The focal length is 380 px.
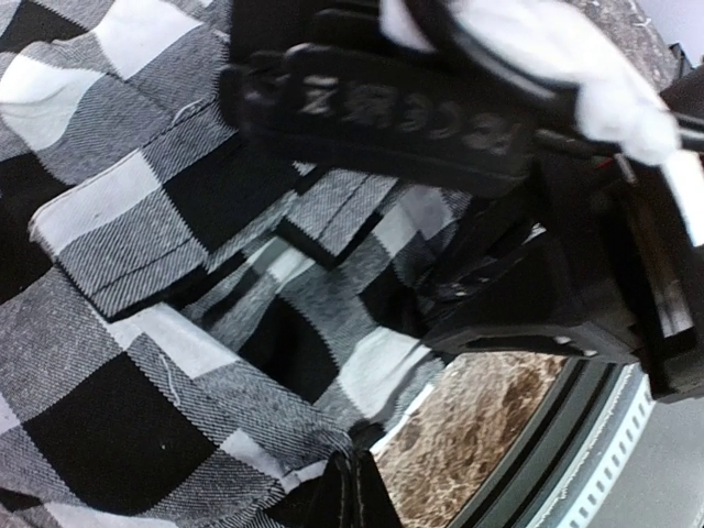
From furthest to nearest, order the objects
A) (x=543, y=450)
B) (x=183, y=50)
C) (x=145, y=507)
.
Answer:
(x=543, y=450)
(x=183, y=50)
(x=145, y=507)

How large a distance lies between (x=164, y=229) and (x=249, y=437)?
61mm

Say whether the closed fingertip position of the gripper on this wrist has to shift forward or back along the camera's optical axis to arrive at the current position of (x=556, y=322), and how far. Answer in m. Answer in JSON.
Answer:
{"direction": "back", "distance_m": 0.018}

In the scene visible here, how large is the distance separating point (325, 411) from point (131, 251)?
0.263 feet

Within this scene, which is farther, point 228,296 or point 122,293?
point 228,296

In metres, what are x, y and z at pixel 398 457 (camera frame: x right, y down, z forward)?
(0.025, 0.084, 0.150)

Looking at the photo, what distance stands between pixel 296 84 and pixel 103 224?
0.255 feet

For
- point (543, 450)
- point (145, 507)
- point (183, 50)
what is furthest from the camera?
point (543, 450)

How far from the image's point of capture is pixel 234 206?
0.106 metres

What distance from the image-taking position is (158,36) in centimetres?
10.8

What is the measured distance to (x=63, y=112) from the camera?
9.3cm

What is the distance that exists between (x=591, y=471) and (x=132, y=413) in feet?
0.851

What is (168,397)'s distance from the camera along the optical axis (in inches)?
3.43

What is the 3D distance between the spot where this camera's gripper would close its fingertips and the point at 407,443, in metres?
0.069

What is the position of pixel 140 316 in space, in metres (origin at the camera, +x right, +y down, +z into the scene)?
(-0.054, 0.014, 0.090)

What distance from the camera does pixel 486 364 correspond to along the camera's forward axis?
16.7cm

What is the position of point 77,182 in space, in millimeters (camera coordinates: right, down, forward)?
(-81, -25, 94)

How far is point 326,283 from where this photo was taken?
0.132 m

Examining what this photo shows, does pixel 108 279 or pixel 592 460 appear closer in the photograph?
pixel 108 279

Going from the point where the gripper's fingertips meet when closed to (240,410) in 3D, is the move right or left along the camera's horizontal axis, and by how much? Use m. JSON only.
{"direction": "left", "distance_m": 0.029}

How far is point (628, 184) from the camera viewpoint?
6.5cm

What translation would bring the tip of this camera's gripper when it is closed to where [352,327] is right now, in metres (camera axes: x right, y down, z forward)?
(0.001, -0.032, 0.043)

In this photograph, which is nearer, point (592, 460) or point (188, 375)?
point (188, 375)

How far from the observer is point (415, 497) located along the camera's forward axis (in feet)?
0.495

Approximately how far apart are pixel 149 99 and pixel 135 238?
50 mm

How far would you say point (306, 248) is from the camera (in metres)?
0.122

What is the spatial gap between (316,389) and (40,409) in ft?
0.287
